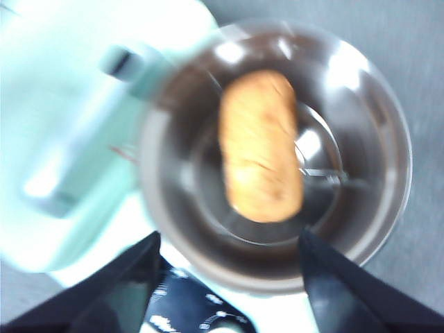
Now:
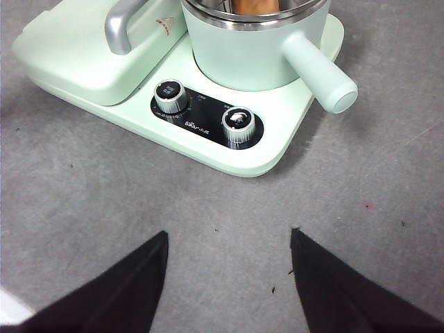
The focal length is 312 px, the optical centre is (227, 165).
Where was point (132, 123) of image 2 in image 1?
hidden
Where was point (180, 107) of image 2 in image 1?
hidden
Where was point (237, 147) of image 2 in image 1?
out of view
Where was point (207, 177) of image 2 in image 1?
out of view
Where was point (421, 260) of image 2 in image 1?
out of view
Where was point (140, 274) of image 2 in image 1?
on the gripper
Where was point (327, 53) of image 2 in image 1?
hidden
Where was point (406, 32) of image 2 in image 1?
out of view
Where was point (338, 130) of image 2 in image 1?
hidden
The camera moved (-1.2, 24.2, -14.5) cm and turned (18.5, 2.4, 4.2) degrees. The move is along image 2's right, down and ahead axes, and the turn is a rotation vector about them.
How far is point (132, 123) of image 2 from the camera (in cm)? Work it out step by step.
Match in image 1: hidden, so can't triangulate
Depth: about 34.8 cm
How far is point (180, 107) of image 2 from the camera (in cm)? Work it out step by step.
Match in image 1: hidden, so can't triangulate
Depth: about 33.9 cm
